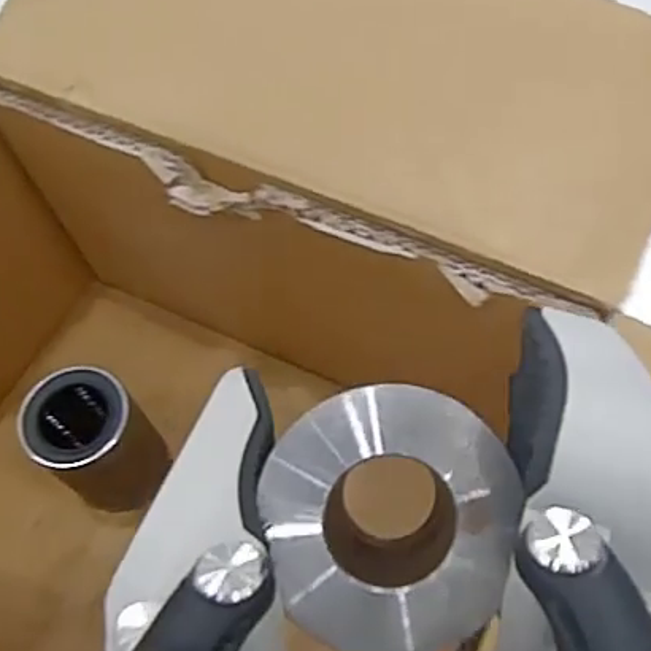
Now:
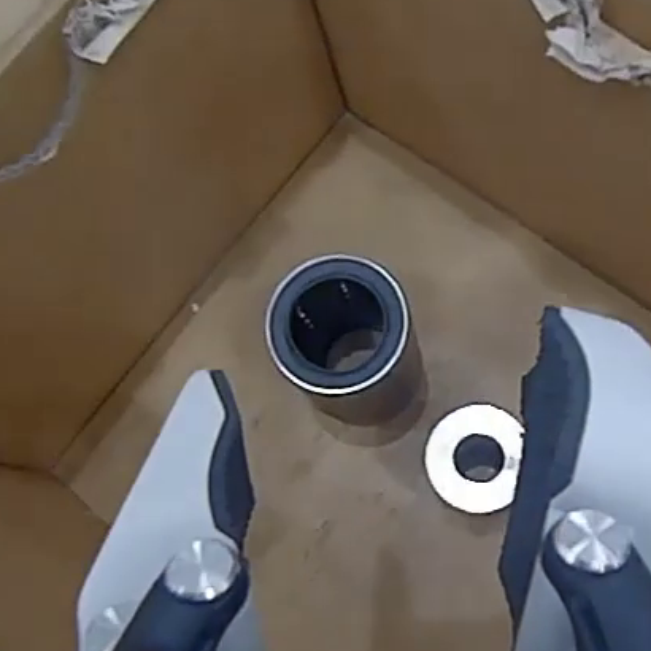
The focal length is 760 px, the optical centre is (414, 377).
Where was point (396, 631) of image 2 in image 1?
out of view
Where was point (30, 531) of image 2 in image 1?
out of view
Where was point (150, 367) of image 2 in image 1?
out of view
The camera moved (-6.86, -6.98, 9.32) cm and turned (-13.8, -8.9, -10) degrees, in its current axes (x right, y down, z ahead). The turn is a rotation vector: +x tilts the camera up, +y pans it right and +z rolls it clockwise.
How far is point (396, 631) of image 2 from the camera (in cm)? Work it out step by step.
In image 1: out of view, so can't triangulate
Depth by eye ≈ 30.3 cm
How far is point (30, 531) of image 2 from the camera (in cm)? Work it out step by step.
In image 1: out of view, so can't triangulate
Depth by eye ≈ 26.2 cm
